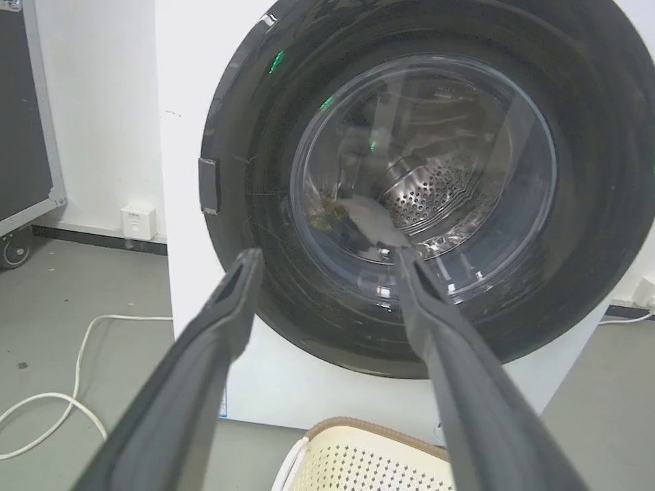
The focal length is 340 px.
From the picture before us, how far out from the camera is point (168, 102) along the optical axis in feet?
1.194

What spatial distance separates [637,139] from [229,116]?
40.9 centimetres

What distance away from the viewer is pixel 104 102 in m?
0.912

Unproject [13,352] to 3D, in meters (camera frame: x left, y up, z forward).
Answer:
(0.683, -0.234, 0.710)

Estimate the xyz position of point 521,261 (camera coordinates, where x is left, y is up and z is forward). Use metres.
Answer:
(-0.236, -0.020, 0.402)

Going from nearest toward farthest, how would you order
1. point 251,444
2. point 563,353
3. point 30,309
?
point 563,353
point 251,444
point 30,309

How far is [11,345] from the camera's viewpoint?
72.6cm

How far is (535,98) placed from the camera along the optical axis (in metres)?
0.327

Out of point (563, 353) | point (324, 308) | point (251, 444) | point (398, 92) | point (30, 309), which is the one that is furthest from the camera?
point (30, 309)

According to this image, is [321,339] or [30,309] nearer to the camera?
[321,339]

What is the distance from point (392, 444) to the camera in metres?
0.488

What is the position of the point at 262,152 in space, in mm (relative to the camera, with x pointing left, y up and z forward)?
(73, 103, 369)

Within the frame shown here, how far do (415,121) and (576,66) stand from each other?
6.15 inches

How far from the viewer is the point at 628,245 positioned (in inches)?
13.85

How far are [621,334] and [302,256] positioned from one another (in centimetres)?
115.6

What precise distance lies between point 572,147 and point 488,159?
3.42 inches

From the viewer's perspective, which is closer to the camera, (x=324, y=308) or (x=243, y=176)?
(x=243, y=176)

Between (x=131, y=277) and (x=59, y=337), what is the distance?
0.263 meters

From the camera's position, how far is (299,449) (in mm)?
444

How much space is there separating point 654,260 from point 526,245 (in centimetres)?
101.7

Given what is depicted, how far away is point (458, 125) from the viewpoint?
1.239 feet

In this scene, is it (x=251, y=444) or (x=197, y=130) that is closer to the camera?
(x=197, y=130)

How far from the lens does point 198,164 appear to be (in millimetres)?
361
